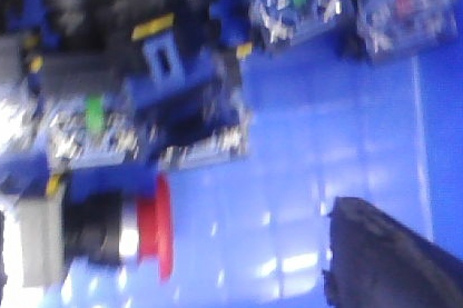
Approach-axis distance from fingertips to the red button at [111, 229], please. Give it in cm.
I'd say 6.3 centimetres.
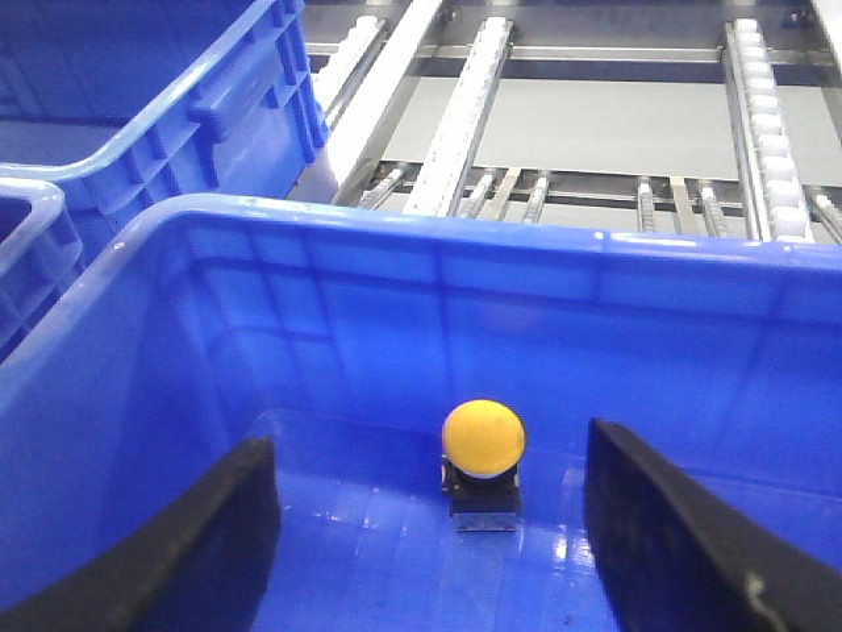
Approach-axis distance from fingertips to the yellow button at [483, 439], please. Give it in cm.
I'd say 15.1 centimetres.
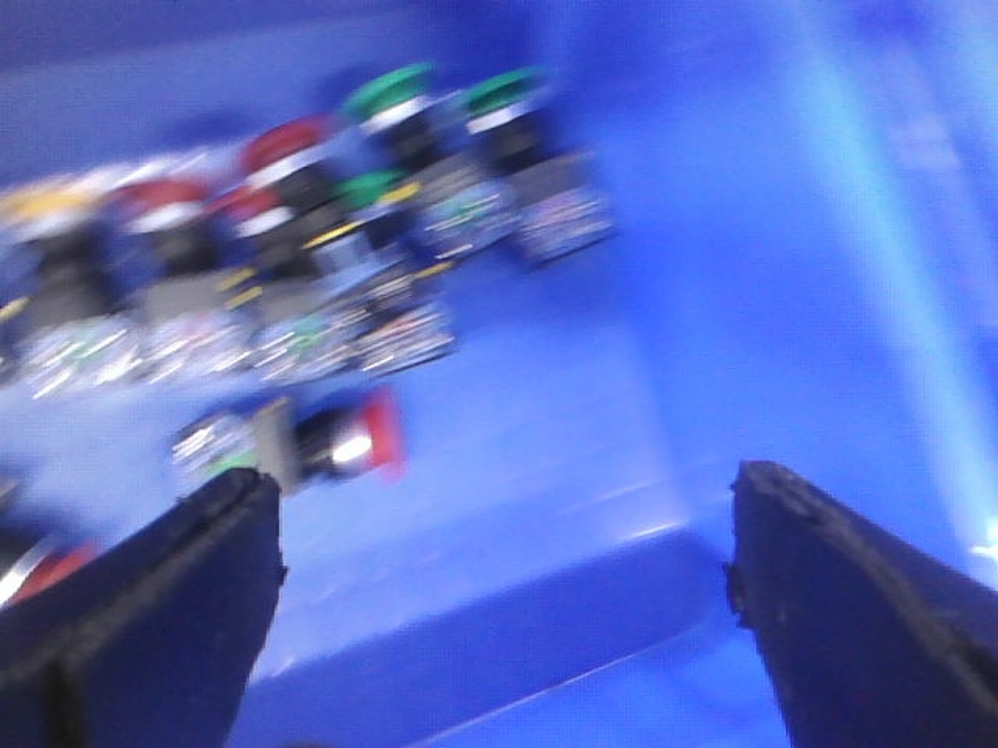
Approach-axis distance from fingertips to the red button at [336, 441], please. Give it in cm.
I'd say 16.1 centimetres.
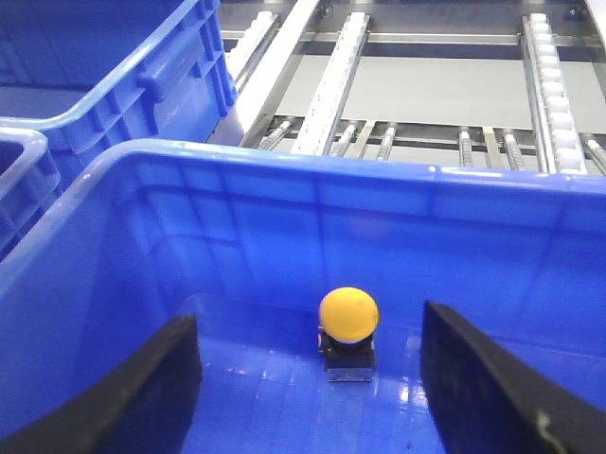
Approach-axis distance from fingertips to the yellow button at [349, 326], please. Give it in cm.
I'd say 14.6 centimetres.
